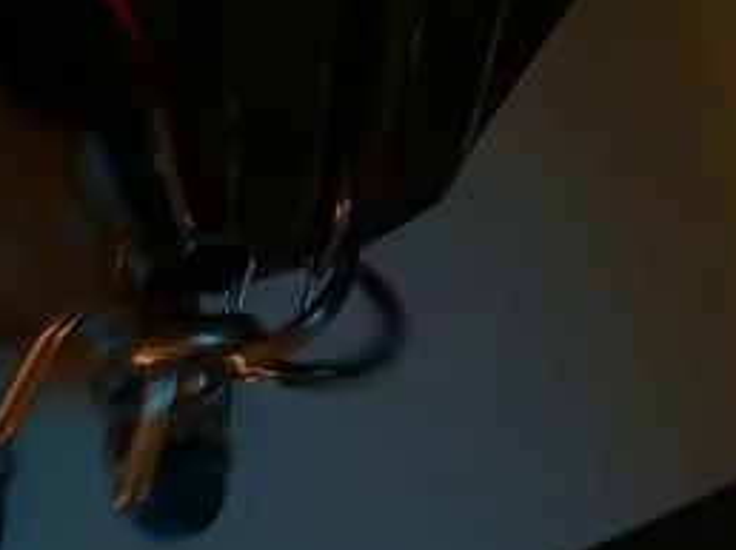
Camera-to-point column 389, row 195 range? Approximately 8.8 cm
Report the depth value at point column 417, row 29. Approximately 8.0 cm
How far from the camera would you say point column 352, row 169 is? Approximately 8.5 cm
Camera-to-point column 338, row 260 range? Approximately 9.6 cm
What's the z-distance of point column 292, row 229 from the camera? Approximately 8.3 cm
